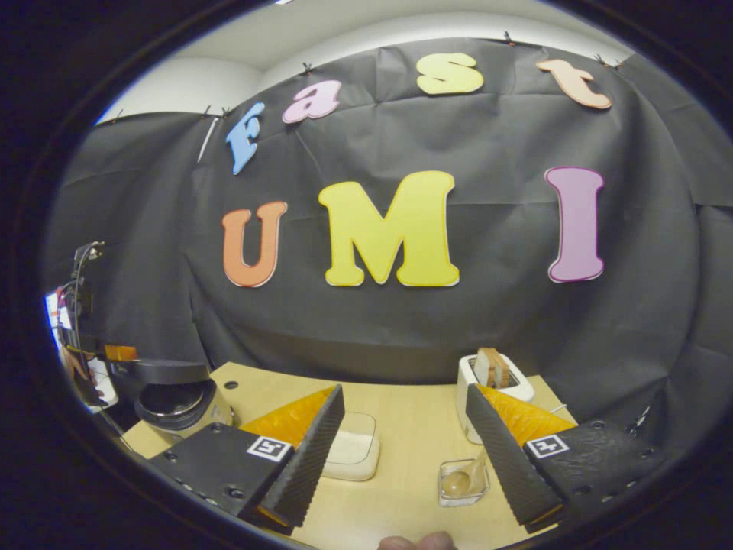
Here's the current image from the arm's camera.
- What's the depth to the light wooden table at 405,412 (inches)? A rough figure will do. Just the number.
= 21
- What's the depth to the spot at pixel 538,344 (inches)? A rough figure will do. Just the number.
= 20
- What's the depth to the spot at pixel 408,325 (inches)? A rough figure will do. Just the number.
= 24
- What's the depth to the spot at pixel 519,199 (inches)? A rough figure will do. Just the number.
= 18
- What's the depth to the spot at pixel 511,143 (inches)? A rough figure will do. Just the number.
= 18
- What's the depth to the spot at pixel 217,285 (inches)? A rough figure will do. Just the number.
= 34
